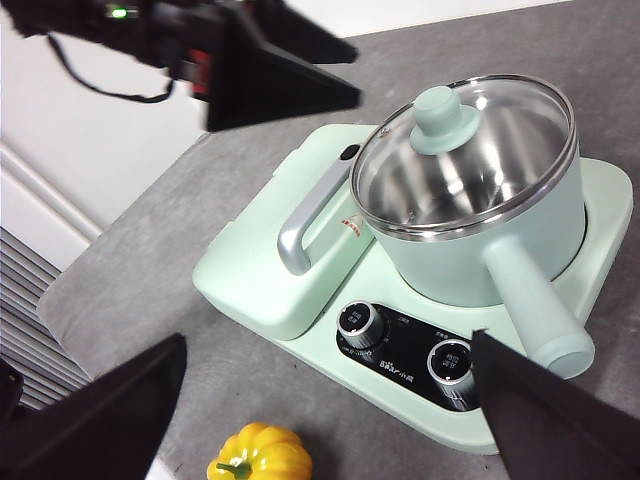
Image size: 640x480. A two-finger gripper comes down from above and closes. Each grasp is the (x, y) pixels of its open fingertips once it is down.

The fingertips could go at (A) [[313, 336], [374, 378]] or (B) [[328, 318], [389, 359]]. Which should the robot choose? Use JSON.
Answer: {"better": "B", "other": "misses"}

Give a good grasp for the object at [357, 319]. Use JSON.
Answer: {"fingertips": [[325, 320], [403, 345]]}

